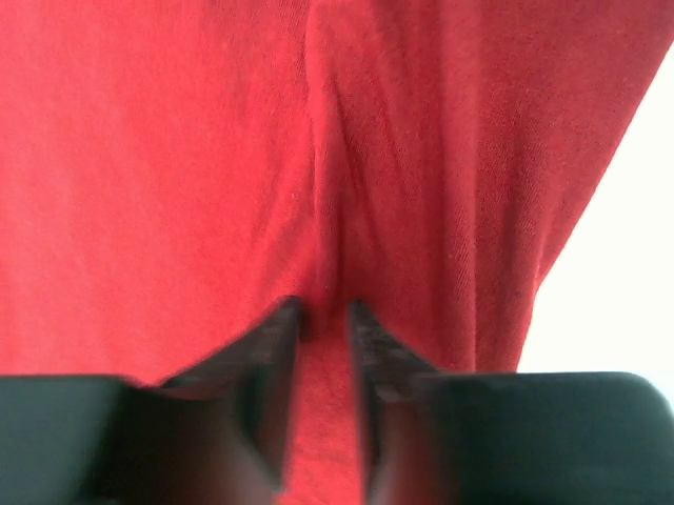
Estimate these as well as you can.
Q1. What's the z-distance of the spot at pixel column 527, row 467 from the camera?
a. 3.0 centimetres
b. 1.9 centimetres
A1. a

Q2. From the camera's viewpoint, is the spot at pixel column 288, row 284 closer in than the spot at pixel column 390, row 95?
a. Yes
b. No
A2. b

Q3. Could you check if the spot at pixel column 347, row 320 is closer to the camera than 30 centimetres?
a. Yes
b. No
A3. a

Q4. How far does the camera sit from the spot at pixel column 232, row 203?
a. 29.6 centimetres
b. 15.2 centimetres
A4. b

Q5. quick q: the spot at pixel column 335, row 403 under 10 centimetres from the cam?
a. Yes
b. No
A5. b

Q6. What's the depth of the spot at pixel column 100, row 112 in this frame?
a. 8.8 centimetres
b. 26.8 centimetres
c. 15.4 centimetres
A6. c

